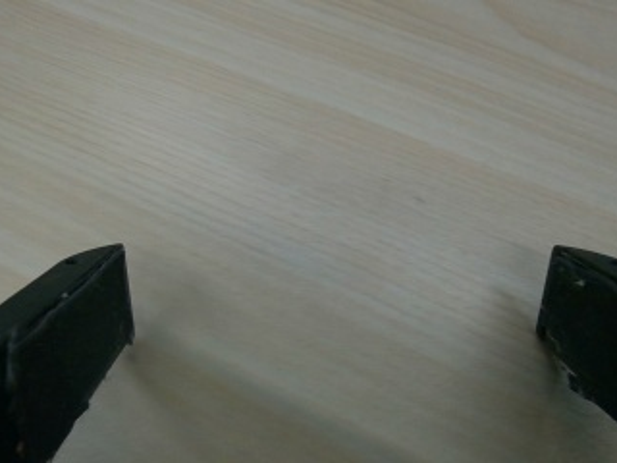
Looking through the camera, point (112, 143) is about 0.122 m away.
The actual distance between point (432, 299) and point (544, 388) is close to 0.031 m.
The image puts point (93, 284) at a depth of 0.071 m.
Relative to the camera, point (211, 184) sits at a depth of 0.117 m.
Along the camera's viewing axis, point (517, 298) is 0.106 m out.
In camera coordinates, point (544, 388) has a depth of 0.097 m.
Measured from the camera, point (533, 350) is 0.101 m away.
